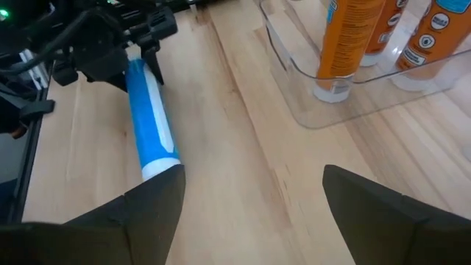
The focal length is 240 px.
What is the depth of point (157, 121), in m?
0.284
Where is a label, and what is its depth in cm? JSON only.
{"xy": [444, 26], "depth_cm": 24.4}
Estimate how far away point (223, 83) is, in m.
0.386
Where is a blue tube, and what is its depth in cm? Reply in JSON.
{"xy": [159, 157], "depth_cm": 25.7}
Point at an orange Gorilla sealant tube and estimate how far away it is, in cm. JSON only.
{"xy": [352, 14], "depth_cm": 22.2}
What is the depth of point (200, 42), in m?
0.448
